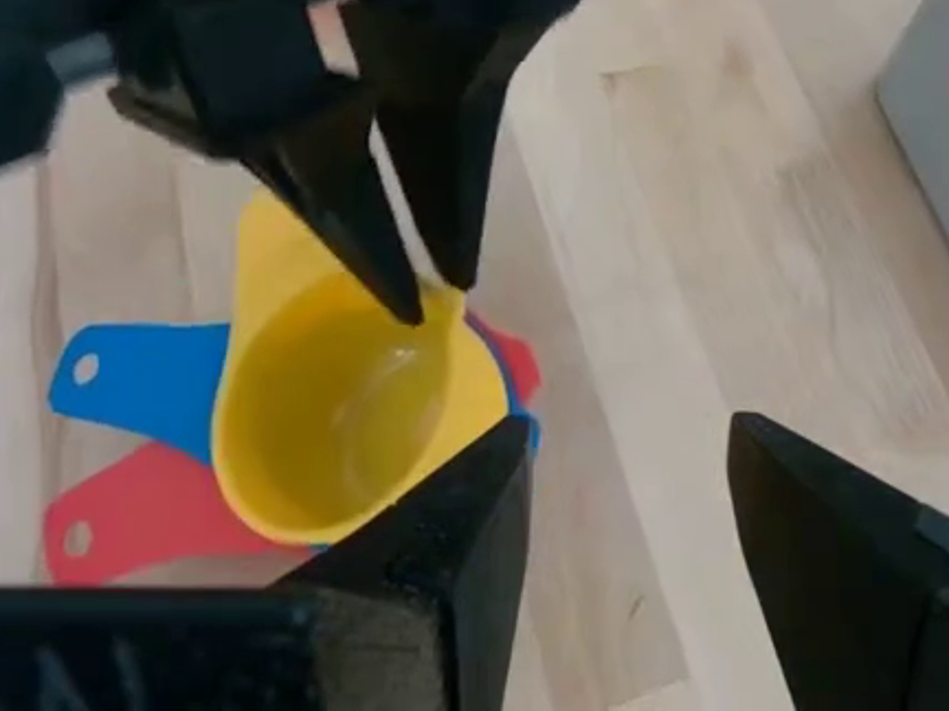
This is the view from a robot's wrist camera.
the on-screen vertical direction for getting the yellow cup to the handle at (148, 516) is down
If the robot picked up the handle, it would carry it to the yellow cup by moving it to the right in the frame.
